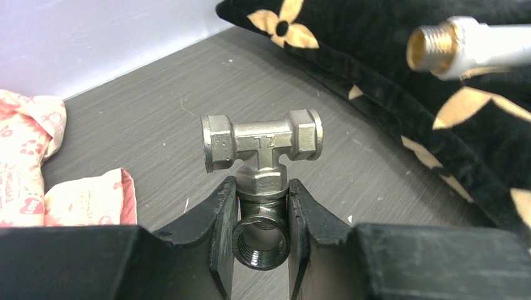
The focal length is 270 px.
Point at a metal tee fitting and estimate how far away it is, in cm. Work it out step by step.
Position in the image: (255, 142)
Endpoints: (261, 121), (271, 268)
Size in pixels = sqrt((271 - 261)**2 + (268 - 121)**2) = 147 px
Real size ~ 6.9 cm
Depth = focal length * real size / size in pixels = 270 * 6.9 / 147 = 12.7 cm
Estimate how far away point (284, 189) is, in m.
0.125
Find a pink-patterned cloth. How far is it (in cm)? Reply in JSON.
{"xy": [87, 201], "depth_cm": 36.5}
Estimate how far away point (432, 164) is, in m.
0.434
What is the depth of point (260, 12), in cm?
54.1
